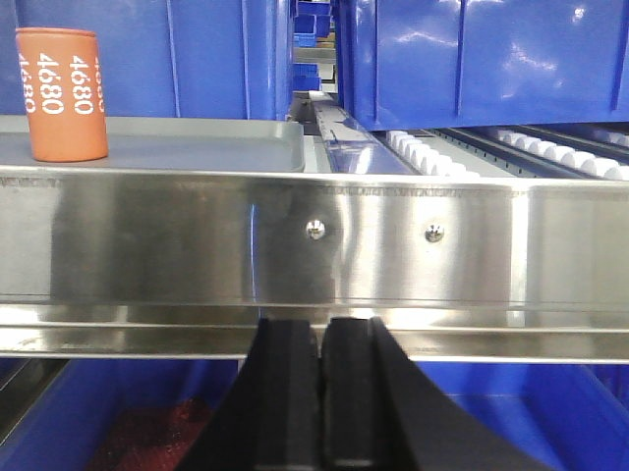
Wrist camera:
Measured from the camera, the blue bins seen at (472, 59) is 60.0 cm away.
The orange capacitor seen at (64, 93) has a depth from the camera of 29.5 cm.
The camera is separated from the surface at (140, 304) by 23.4 cm.
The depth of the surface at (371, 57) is 59.3 cm.
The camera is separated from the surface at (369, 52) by 59.2 cm.
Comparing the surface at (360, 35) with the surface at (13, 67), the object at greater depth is the surface at (360, 35).
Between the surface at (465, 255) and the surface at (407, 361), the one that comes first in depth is the surface at (407, 361).
